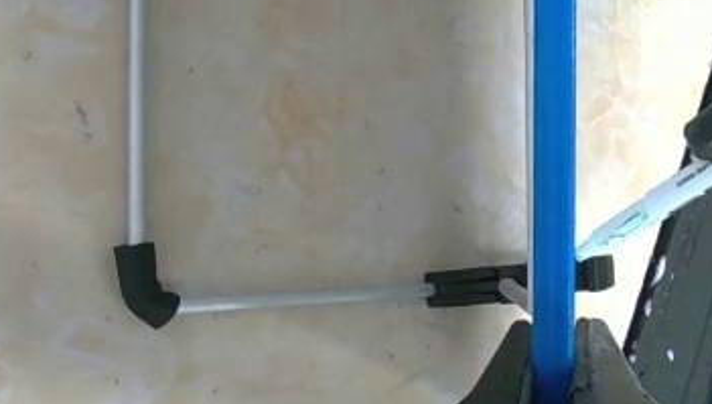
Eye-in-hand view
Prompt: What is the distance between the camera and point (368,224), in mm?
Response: It's about 312 millimeters away.

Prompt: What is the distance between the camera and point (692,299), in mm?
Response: It's 388 millimeters away.

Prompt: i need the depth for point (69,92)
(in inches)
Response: Roughly 10.6 inches.

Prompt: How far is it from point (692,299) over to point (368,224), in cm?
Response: approx 17.3 centimeters

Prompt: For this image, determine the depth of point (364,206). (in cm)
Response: Looks like 31.1 centimeters.

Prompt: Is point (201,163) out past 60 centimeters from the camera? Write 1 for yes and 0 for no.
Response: 0

